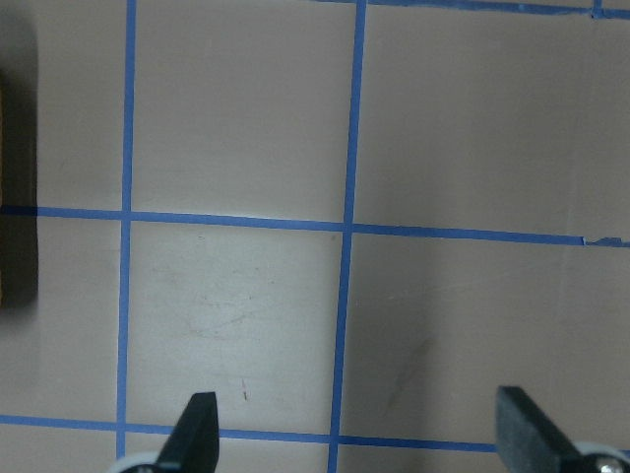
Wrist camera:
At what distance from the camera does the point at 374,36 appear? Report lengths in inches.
18.7 in.
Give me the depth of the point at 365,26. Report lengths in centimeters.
47.3 cm.
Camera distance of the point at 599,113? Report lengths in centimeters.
47.9 cm.
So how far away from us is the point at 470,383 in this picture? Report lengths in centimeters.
50.6 cm.
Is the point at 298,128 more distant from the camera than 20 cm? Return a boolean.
True
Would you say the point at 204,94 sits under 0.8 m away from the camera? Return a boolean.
True
